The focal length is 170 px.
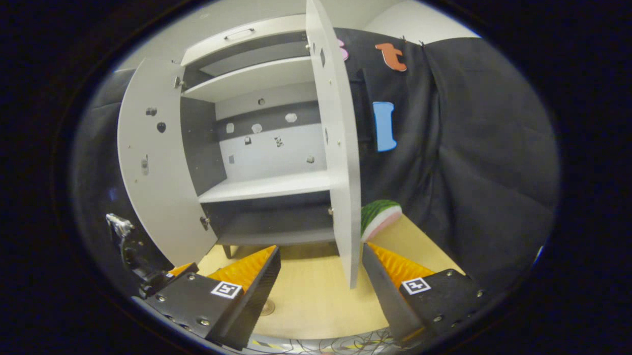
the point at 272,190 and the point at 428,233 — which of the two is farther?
the point at 428,233

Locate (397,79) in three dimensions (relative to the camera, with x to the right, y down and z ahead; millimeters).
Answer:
(442, -615, 655)

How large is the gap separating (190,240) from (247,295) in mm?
525

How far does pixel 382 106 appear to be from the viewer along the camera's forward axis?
0.715 metres

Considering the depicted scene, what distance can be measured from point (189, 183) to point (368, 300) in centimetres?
73.2

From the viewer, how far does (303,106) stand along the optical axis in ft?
2.157

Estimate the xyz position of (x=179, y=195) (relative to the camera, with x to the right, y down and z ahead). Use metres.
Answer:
(-0.432, 0.060, 0.372)

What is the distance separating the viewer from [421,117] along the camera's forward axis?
27.83 inches

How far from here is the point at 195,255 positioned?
1.259 ft

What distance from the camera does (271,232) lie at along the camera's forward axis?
0.597 m

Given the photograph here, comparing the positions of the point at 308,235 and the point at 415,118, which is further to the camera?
the point at 415,118

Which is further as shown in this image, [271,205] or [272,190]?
[271,205]

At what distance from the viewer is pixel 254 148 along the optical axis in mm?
708

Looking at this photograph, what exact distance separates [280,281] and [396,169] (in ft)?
2.728

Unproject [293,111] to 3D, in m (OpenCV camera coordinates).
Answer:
(-0.098, -0.332, 0.664)

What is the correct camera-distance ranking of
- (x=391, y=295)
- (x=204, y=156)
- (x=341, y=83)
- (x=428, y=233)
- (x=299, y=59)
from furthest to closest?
(x=428, y=233) > (x=204, y=156) > (x=299, y=59) > (x=341, y=83) > (x=391, y=295)

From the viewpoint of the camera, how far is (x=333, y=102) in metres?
0.209

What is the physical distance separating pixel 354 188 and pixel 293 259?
540 millimetres

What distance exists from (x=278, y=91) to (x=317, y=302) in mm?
944

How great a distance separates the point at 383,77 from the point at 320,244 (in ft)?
3.298

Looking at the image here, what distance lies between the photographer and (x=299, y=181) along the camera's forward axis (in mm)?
530

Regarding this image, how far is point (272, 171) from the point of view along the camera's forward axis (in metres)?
0.747

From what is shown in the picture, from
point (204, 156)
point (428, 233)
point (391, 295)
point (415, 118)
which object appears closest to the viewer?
point (391, 295)
